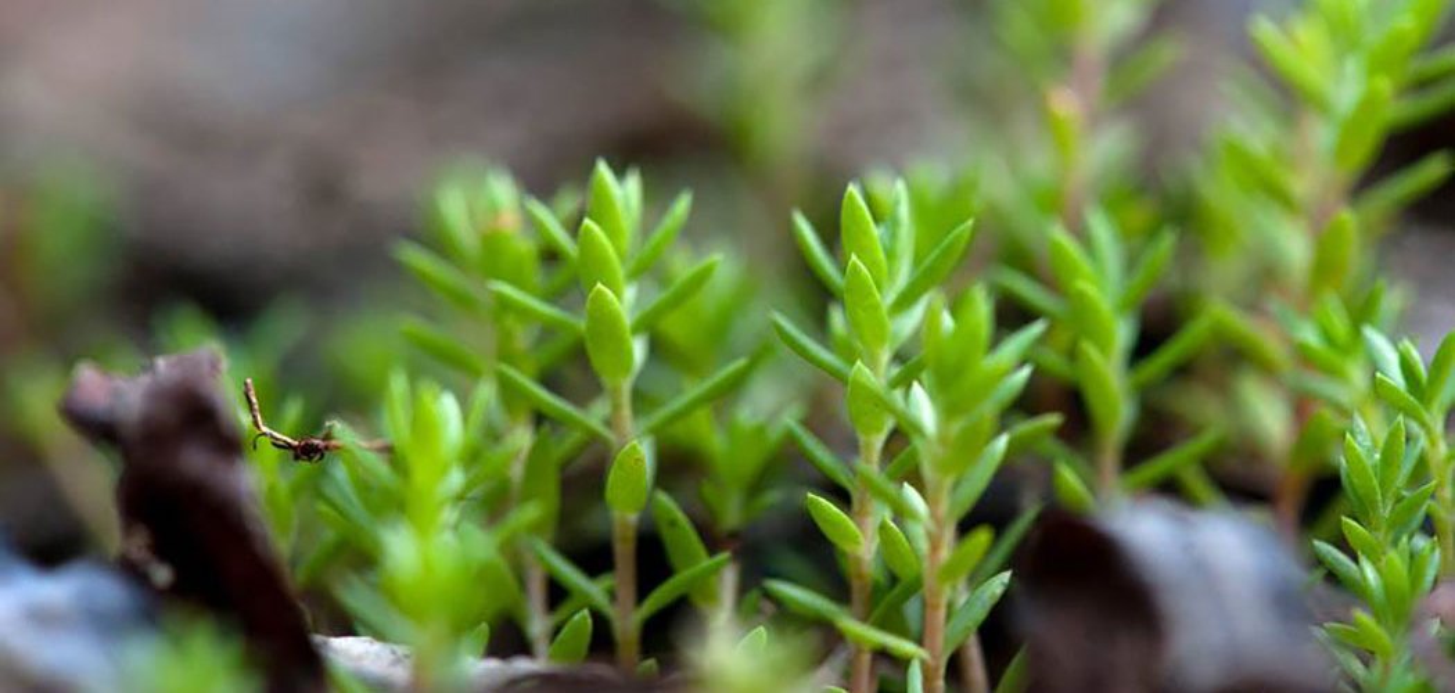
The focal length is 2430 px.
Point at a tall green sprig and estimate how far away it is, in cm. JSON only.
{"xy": [617, 372], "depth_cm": 25.0}
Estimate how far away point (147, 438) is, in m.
0.233
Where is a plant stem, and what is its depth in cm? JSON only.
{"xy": [622, 542], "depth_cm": 25.0}
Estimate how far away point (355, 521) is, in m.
0.249
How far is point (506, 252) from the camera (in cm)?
27.2
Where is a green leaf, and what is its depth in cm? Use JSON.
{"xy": [550, 402], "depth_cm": 25.1}
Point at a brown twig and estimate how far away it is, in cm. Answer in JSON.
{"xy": [304, 442], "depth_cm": 25.2}
